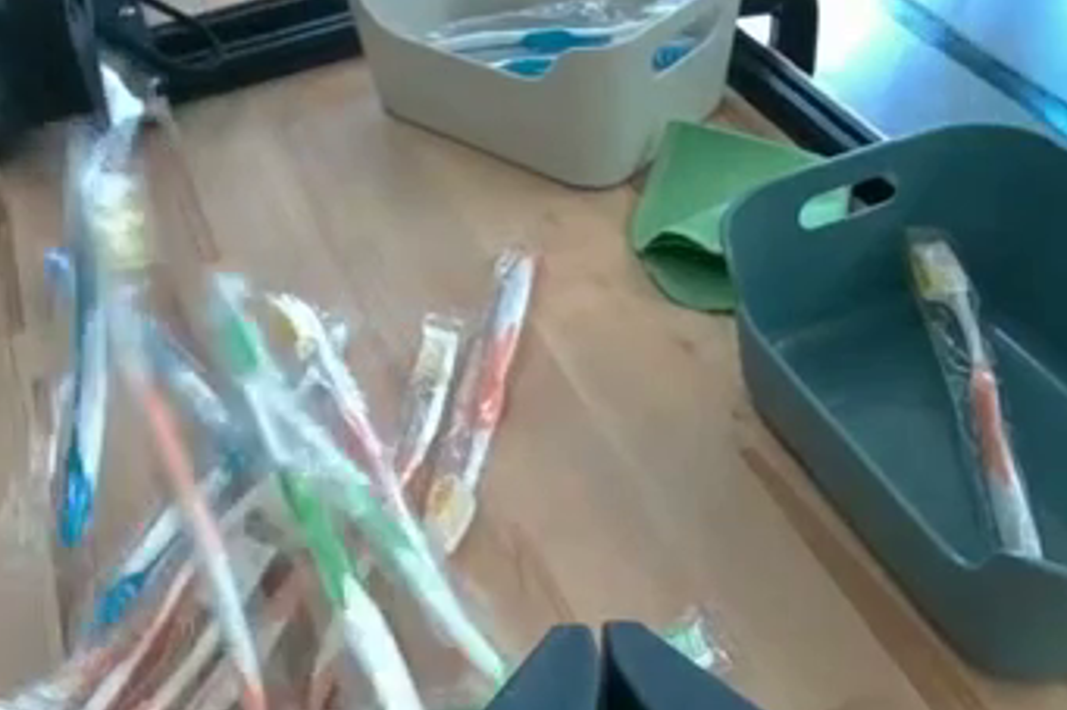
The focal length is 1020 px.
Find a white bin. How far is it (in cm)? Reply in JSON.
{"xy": [567, 123], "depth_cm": 50.0}
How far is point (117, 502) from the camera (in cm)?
41.2
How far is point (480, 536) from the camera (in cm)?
38.7
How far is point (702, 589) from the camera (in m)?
0.363
